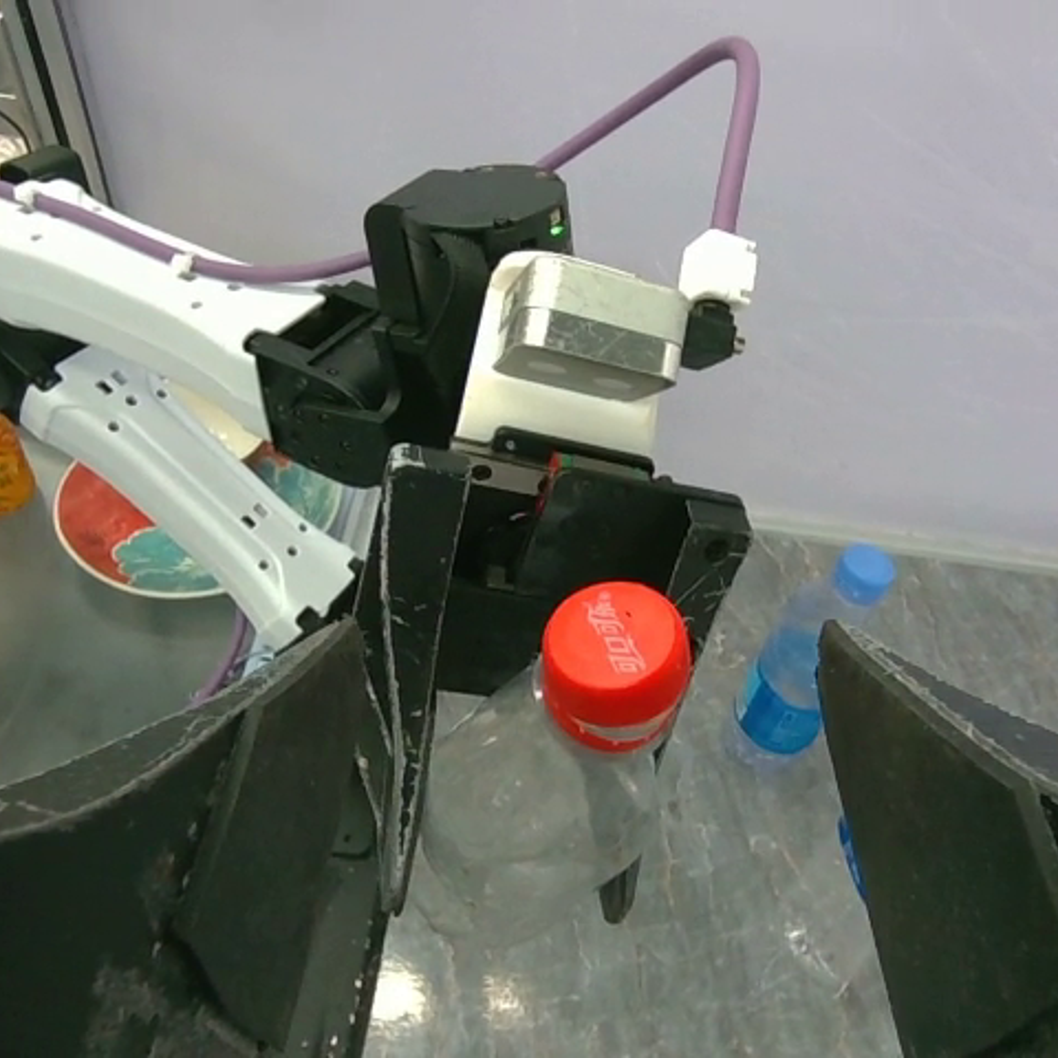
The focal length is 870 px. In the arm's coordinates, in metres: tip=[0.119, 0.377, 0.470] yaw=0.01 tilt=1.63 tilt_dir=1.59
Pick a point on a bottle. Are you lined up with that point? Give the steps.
Bottle: at (541, 799)
Going straight down, the gripper lands at: (534, 839)
Gap right in the image: about 0.000 m
Gap up in the image: about 0.006 m
Image right, in the arm's axes = (cos(yaw), sin(yaw)) = (cos(0.01), sin(0.01)) = (1.000, 0.010)
Image up, in the arm's axes = (-sin(yaw), cos(yaw)) = (-0.010, 1.000)
Move = gap right * image right + gap up * image up = 0.000 * (1.000, 0.010) + 0.006 * (-0.010, 1.000) = (0.000, 0.006) m
Goal = tip + move = (0.119, 0.377) + (0.000, 0.006) = (0.119, 0.383) m
Length of the move = sqrt(0.000^2 + 0.006^2) = 0.006 m
Lined up (within 0.02 m)? 0.006 < 0.02, so yes
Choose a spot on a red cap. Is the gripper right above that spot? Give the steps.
Red cap: at (613, 640)
Going straight down, the gripper lands at: (534, 839)
Gap right in the image: about 0.007 m
Gap up in the image: about 0.014 m
Image right, in the arm's axes = (cos(yaw), sin(yaw)) = (cos(0.01), sin(0.01)) = (1.000, 0.010)
Image up, in the arm's axes = (-sin(yaw), cos(yaw)) = (-0.010, 1.000)
Move = gap right * image right + gap up * image up = 0.007 * (1.000, 0.010) + 0.014 * (-0.010, 1.000) = (0.007, 0.014) m
Goal = tip + move = (0.119, 0.377) + (0.007, 0.014) = (0.126, 0.391) m
Length of the move = sqrt(0.007^2 + 0.014^2) = 0.016 m
Lined up (within 0.02 m)? 0.016 < 0.02, so yes
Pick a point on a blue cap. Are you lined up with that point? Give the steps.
Blue cap: at (862, 574)
Going straight down, the gripper lands at: (534, 839)
Gap right in the image: about 0.197 m
Gap up in the image: about 0.237 m
Image right, in the arm's axes = (cos(yaw), sin(yaw)) = (cos(0.01), sin(0.01)) = (1.000, 0.010)
Image up, in the arm's axes = (-sin(yaw), cos(yaw)) = (-0.010, 1.000)
Move = gap right * image right + gap up * image up = 0.197 * (1.000, 0.010) + 0.237 * (-0.010, 1.000) = (0.195, 0.239) m
Goal = tip + move = (0.119, 0.377) + (0.195, 0.239) = (0.314, 0.616) m
Length of the move = sqrt(0.195^2 + 0.239^2) = 0.308 m
Lined up (within 0.02 m)? 0.308 >= 0.02, so no
